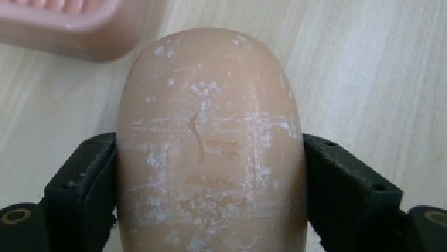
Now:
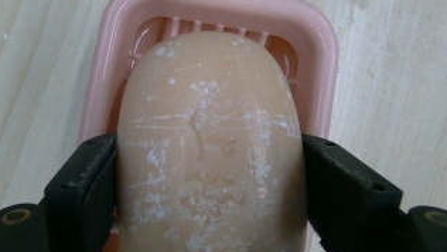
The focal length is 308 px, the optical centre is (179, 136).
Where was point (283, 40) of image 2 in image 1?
out of view
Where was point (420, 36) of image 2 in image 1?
out of view
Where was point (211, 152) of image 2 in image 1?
moved
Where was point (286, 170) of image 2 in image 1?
moved
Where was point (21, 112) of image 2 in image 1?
out of view
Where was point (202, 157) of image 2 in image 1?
moved
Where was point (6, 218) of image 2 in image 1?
on the gripper
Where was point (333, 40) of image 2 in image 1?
out of view
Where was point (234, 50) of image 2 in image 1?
moved
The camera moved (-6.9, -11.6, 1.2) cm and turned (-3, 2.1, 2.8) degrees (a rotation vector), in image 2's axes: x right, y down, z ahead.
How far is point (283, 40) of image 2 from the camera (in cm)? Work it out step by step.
In image 1: out of view, so can't triangulate
Estimated depth ~ 11.8 cm
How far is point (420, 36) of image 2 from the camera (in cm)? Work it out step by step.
In image 1: out of view, so can't triangulate
Estimated depth ~ 13.9 cm
